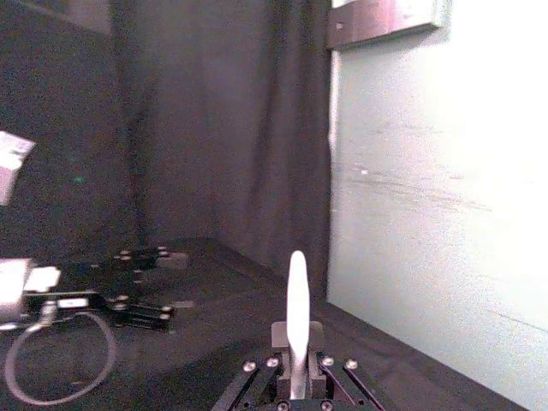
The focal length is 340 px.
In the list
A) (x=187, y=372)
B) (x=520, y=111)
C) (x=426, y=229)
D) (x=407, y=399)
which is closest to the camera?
(x=407, y=399)

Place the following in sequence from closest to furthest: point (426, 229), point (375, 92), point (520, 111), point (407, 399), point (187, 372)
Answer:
point (407, 399)
point (187, 372)
point (520, 111)
point (426, 229)
point (375, 92)

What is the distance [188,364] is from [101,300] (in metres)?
0.137

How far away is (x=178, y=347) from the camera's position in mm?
434

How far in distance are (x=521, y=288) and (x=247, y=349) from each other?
508 millimetres

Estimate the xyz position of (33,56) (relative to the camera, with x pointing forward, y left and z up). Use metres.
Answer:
(0.630, 0.452, 0.282)

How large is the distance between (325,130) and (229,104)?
0.828ft

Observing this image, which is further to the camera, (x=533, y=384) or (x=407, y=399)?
(x=533, y=384)

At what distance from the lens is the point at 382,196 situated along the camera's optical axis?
80.5 centimetres

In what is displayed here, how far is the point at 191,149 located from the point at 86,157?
23.0cm

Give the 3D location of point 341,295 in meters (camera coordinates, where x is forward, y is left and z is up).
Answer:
(0.944, -0.190, -0.251)

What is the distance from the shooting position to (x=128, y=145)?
2.484 ft

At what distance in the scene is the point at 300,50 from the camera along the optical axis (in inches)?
32.79

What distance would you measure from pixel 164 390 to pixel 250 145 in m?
0.618

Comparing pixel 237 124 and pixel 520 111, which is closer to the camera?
pixel 520 111

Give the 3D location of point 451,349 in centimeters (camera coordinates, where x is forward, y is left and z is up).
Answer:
(71.0, -37.9, -30.5)

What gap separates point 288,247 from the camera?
0.945 meters

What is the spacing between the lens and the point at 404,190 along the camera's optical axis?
0.756 m

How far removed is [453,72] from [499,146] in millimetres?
169

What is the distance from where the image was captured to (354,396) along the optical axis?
0.387ft

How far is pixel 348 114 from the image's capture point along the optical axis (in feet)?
2.803

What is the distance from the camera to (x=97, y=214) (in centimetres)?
76.1

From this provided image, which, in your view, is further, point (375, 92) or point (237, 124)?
point (237, 124)
